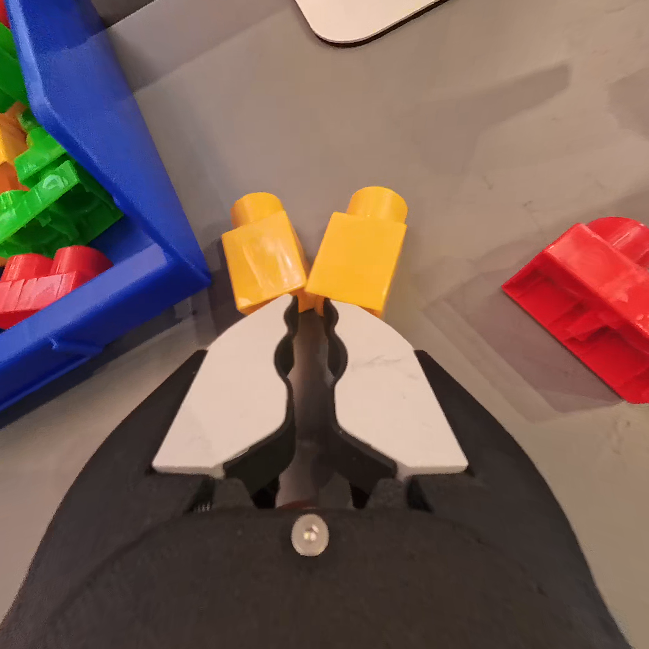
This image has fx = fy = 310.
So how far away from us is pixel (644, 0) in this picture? about 0.159 meters
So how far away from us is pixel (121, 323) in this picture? about 0.131 meters
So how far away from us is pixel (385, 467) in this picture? about 0.064 meters
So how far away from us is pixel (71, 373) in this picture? about 0.169 meters
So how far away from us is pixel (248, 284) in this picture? about 0.129 meters
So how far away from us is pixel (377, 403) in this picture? about 0.077 meters
